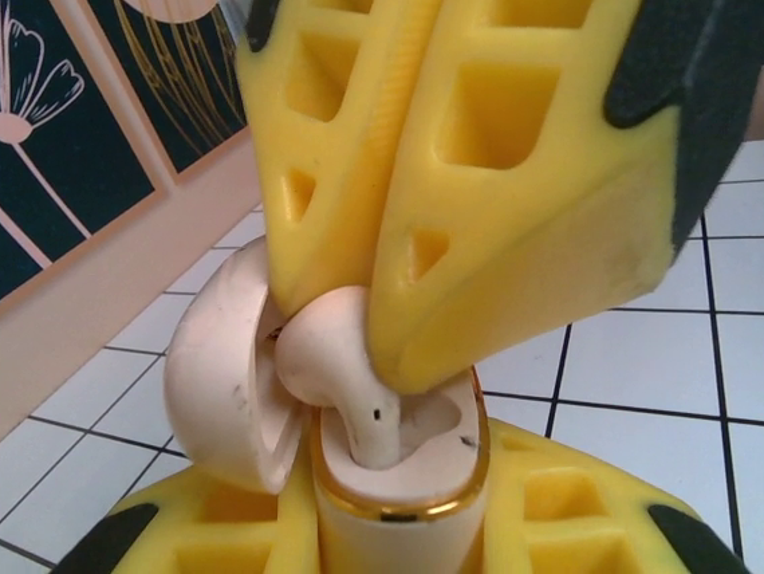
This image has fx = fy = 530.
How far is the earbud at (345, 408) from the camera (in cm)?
6.1
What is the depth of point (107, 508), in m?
0.399
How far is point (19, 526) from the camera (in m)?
0.409
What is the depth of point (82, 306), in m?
0.583
